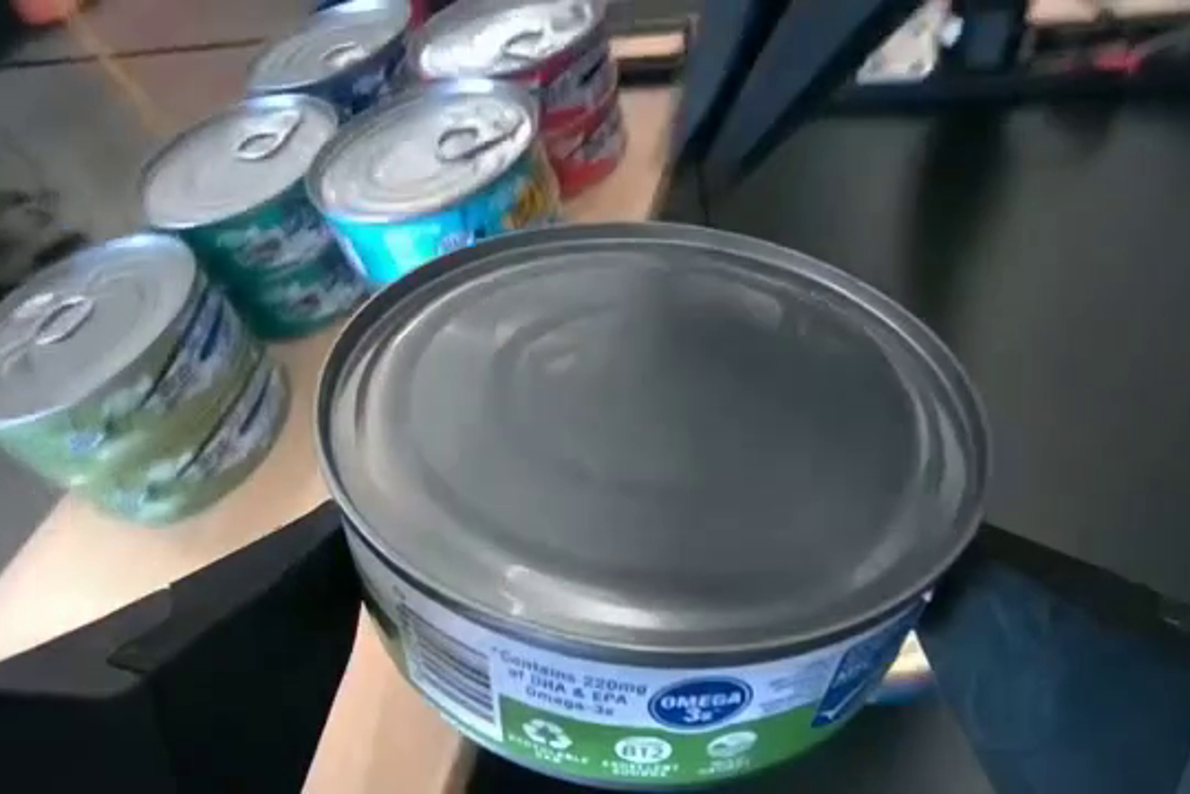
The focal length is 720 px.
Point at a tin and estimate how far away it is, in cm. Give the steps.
Position in the image: (428, 177)
Endpoints: (324, 213), (535, 135)
Apparent size = √((535 − 324)² + (213 − 135)²) = 225 px
Real size ≈ 7.4 cm
Depth = focal length × real size / apparent size = 720 × 7.4 / 225 = 23.7 cm
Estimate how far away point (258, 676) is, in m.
0.07
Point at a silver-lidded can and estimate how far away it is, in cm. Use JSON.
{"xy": [102, 365], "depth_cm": 21.8}
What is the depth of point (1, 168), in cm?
296.6
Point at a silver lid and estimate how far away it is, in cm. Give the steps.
Position in the image: (655, 428)
Endpoints: (320, 437), (983, 437)
Apparent size = 983 − 320 = 663 px
Real size ≈ 8.0 cm
Depth = focal length × real size / apparent size = 720 × 8.0 / 663 = 8.7 cm
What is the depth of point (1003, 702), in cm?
8.2
